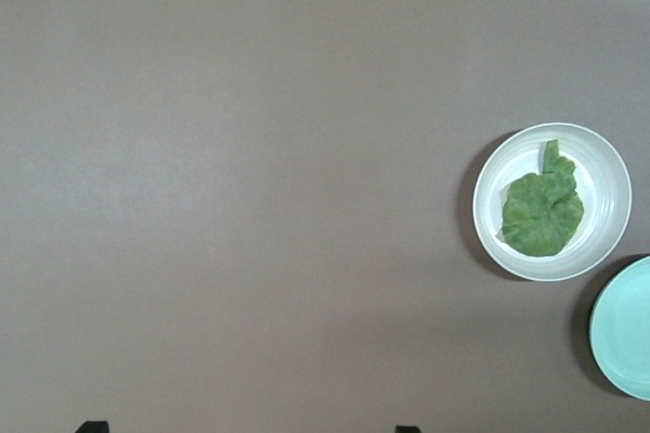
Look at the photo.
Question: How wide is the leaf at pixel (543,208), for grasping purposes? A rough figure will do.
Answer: 115mm.

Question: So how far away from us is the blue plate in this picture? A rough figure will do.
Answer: 629mm.

